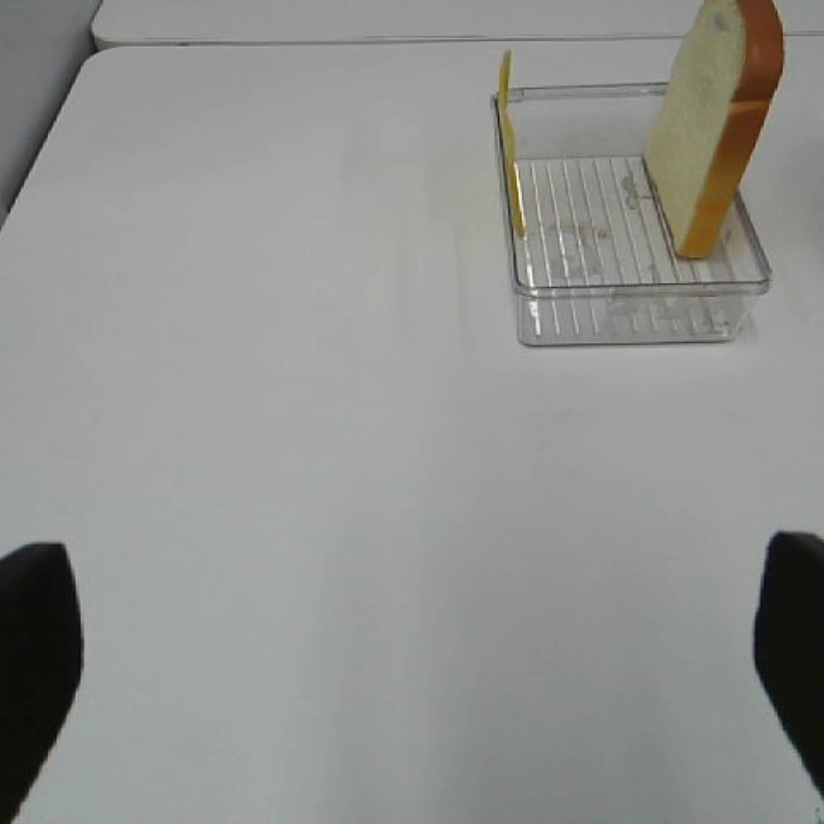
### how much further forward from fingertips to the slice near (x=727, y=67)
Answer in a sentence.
Along the tool axis, the slice near (x=727, y=67) sits beyond the tool tip by 373 mm.

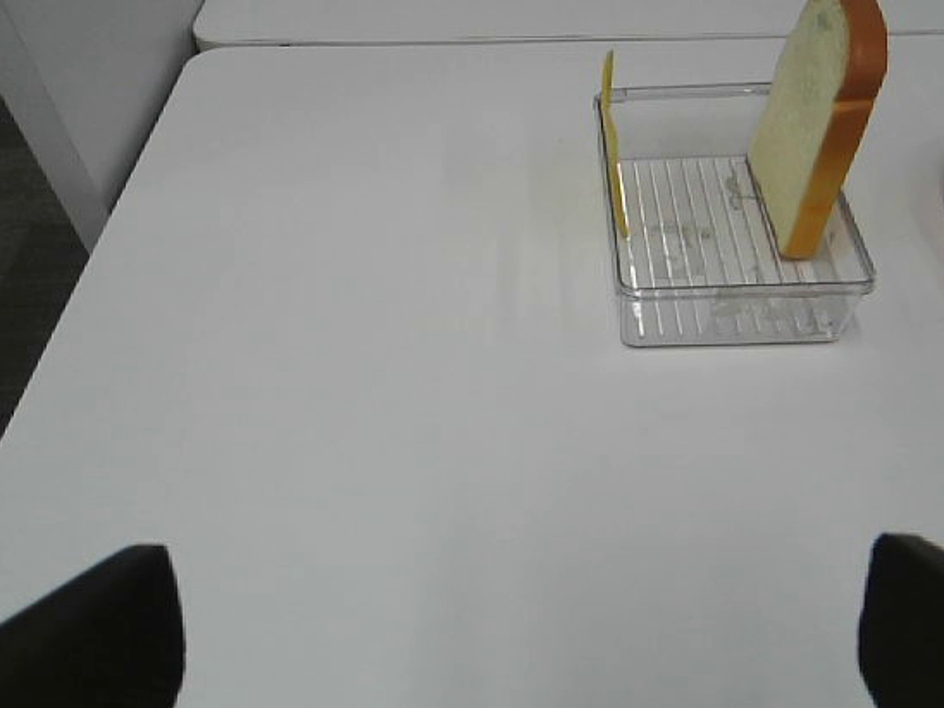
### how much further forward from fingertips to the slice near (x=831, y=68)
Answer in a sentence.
Along the tool axis, the slice near (x=831, y=68) sits beyond the tool tip by 372 mm.

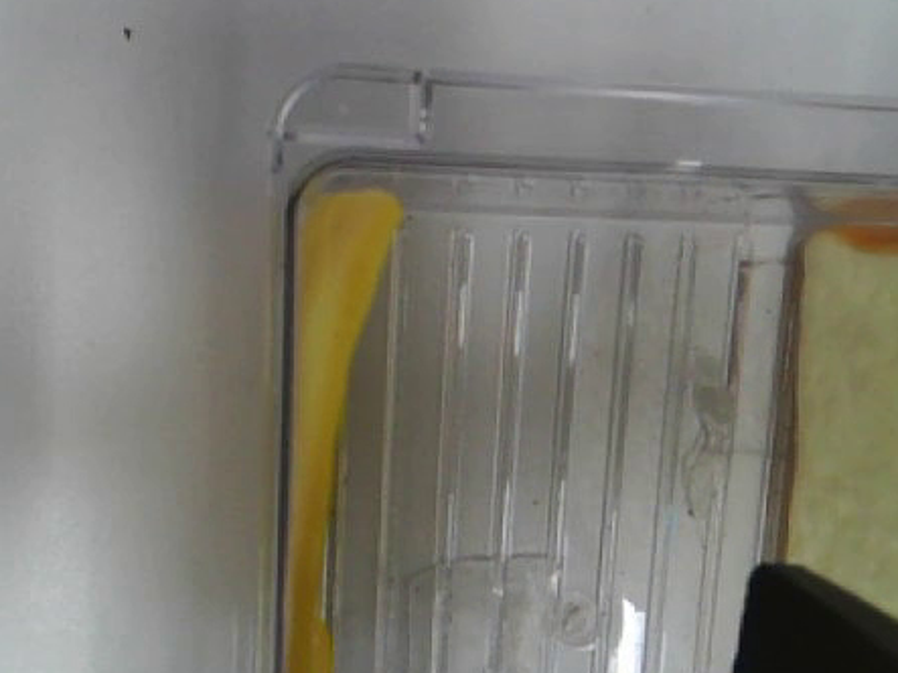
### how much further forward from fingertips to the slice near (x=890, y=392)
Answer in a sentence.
Along the tool axis, the slice near (x=890, y=392) sits beyond the tool tip by 56 mm.

